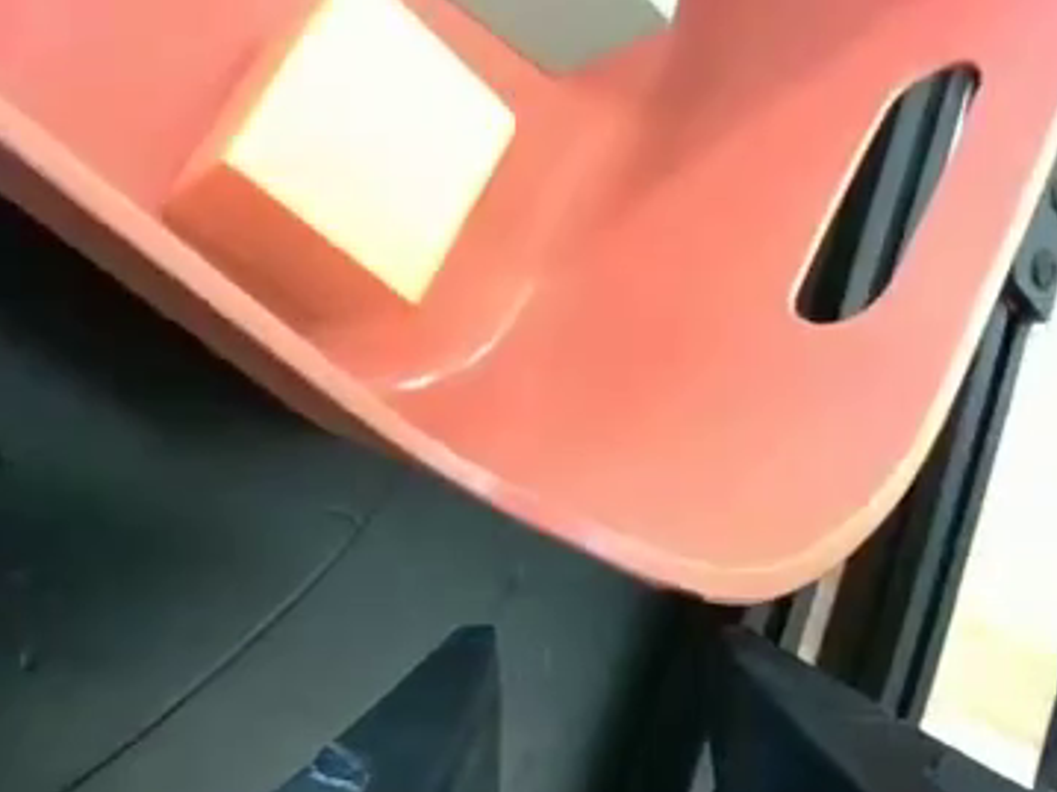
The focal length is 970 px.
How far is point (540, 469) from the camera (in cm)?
14.0
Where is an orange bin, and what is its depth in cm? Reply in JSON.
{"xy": [658, 343], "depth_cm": 14.9}
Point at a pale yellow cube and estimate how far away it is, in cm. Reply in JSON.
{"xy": [369, 142], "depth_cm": 11.9}
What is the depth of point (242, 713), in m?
0.146
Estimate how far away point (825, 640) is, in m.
0.222
